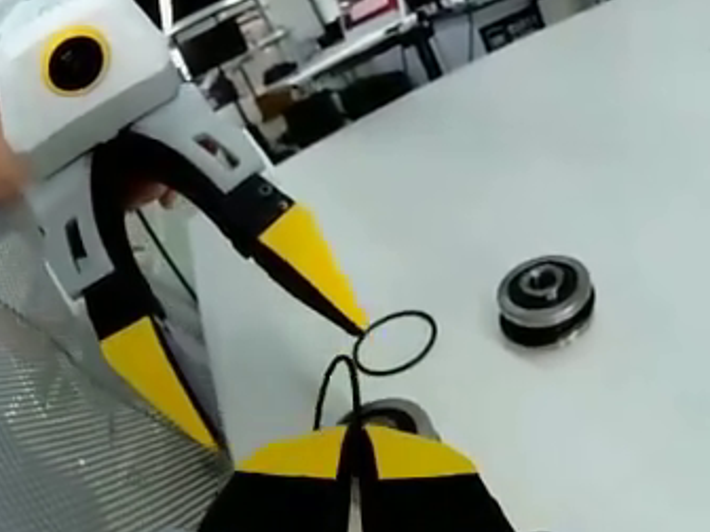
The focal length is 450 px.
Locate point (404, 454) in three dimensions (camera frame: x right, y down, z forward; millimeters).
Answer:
(11, 43, 95)

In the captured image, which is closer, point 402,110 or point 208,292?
point 208,292

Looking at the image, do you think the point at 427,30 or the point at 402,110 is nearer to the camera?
the point at 402,110

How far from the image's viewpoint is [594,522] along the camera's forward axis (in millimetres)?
106

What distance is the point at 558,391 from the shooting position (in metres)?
0.153

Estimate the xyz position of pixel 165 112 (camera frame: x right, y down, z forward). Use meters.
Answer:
(-0.081, -0.063, 0.170)

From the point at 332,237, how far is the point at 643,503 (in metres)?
0.284

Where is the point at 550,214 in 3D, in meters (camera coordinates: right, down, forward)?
(0.117, -0.028, 0.248)

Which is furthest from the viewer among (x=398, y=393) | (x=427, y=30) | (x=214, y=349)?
(x=427, y=30)

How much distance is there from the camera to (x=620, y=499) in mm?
107

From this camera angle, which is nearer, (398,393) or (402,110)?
(398,393)

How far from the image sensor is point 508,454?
0.465ft

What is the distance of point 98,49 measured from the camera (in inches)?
5.02

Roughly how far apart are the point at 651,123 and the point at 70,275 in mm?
379

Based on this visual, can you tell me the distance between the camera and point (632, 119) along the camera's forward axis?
297 mm

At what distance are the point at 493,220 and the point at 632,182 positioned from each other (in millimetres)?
94

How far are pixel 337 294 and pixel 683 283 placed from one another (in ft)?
0.490

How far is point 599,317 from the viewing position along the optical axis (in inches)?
6.74

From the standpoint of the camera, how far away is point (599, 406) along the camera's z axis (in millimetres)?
139

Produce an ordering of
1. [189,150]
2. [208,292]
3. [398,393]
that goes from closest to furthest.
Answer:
[189,150], [398,393], [208,292]

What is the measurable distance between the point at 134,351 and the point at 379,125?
0.523 metres

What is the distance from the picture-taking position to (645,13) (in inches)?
22.64
